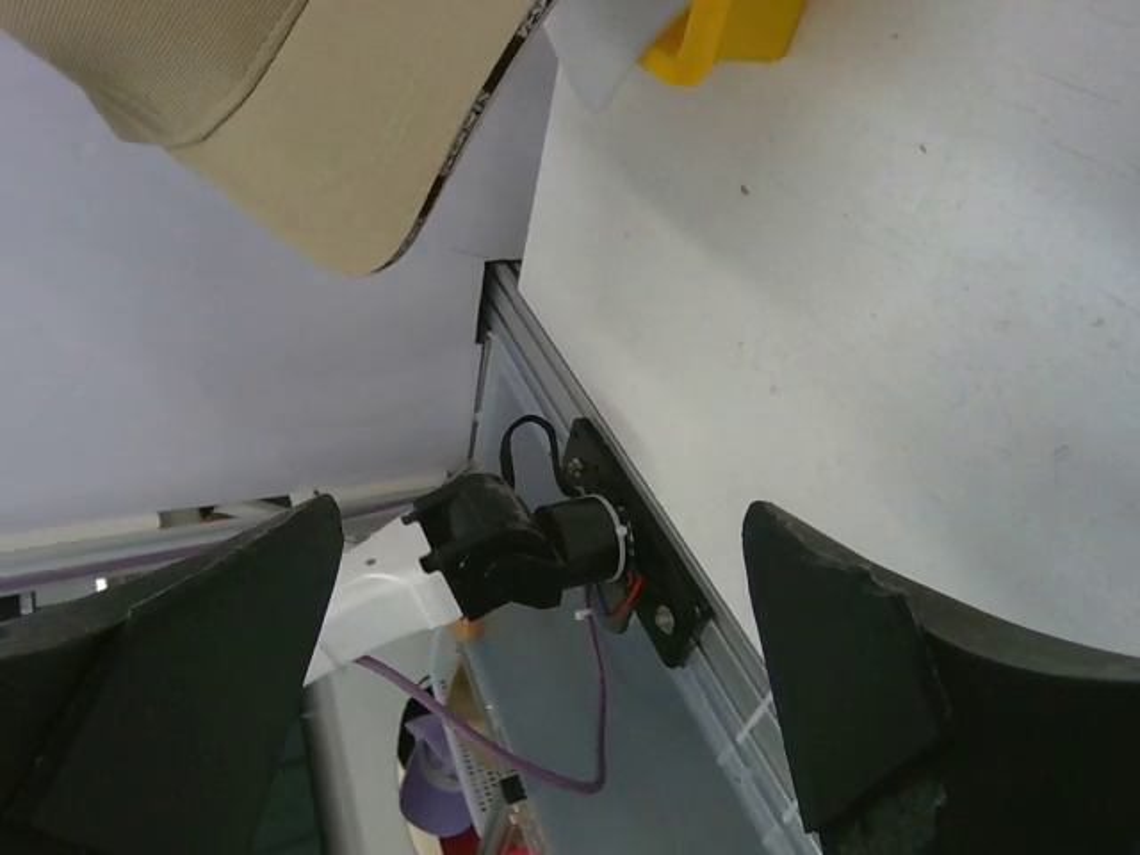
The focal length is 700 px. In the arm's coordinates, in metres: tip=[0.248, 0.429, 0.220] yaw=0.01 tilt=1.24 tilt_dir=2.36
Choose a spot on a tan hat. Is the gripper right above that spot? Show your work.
Tan hat: at (330, 114)
Where the gripper would land: (1073, 452)
Offset right in the picture ≈ -0.095 m
Offset up in the picture ≈ 0.103 m
Picture right, in the arm's axes = (cos(yaw), sin(yaw)) = (cos(0.01), sin(0.01)) = (1.000, 0.010)
Picture up, in the arm's axes = (-sin(yaw), cos(yaw)) = (-0.010, 1.000)
Move = offset right × picture right + offset up × picture up = -0.095 × (1.000, 0.010) + 0.103 × (-0.010, 1.000) = (-0.096, 0.102) m
New position = tip + move = (0.248, 0.429) + (-0.096, 0.102) = (0.152, 0.531) m
Length of the move = √((-0.096)² + 0.102²) = 0.140 m
Lined up (within 0.02 m)? 0.140 ≥ 0.02, so no
